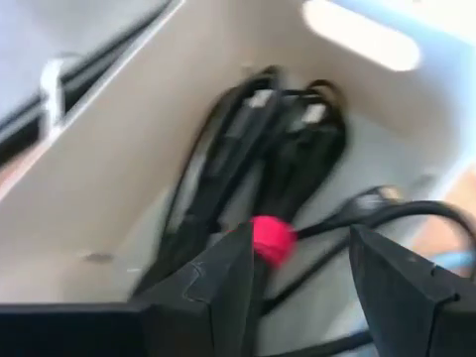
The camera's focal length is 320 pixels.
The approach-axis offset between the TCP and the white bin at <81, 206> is 0.045 m.
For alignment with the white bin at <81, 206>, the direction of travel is left.
